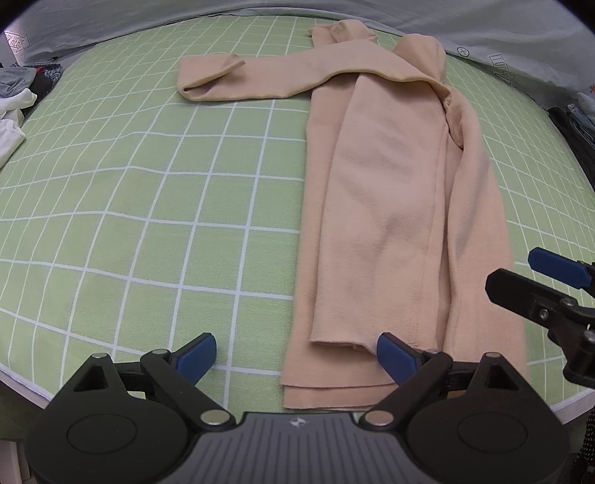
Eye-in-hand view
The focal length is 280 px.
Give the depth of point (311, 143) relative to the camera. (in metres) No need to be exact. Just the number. 0.21
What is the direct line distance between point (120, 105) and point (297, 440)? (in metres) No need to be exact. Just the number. 0.36
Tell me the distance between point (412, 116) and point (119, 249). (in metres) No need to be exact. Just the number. 0.30
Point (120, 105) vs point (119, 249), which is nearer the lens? point (119, 249)
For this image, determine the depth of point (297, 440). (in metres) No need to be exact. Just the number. 0.05
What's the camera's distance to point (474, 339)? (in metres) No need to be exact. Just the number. 0.16
